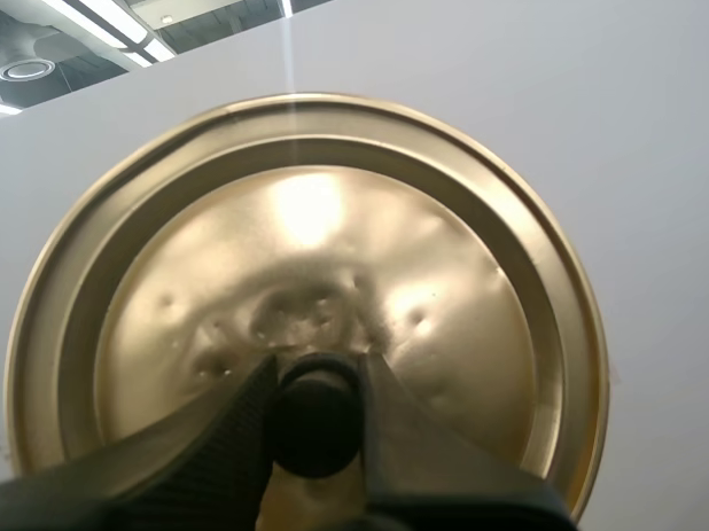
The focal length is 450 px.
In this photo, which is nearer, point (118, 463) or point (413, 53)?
point (118, 463)

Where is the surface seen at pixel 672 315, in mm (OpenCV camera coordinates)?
(197, 31, 269)

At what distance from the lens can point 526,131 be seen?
28.5 centimetres

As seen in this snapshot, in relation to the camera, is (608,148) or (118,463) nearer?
(118,463)

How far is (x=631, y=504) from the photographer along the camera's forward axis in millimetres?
253

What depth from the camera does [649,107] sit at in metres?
0.29

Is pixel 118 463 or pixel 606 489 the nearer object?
pixel 118 463

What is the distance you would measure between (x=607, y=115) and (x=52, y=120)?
0.36 m

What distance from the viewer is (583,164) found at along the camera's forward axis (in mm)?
283

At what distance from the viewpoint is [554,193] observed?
28.0cm

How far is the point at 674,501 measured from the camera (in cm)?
25.3

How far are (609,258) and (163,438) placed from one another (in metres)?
0.28

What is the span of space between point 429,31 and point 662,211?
0.19 metres

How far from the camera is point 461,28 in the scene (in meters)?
0.29

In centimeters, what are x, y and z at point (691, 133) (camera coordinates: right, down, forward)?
(22.2, -8.7, 28.4)

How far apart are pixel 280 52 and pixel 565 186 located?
0.665 ft

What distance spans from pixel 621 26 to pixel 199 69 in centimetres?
28.4

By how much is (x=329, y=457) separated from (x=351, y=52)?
0.26m

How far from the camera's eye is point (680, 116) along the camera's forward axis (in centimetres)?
28.6

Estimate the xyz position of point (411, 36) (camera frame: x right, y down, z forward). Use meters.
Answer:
(0.038, -0.153, 0.293)

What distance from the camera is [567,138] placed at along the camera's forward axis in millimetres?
285
